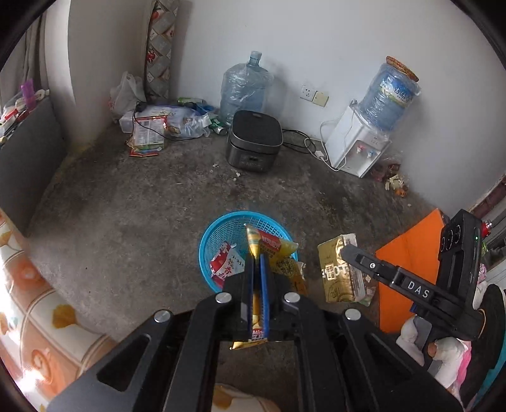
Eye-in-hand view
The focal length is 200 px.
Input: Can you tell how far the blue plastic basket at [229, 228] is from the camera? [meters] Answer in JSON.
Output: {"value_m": 0.553}
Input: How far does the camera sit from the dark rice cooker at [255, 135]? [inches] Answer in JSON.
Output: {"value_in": 31.0}
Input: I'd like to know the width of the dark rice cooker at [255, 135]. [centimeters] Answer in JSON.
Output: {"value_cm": 22.5}
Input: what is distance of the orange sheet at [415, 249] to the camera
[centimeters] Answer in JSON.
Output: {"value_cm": 61.3}
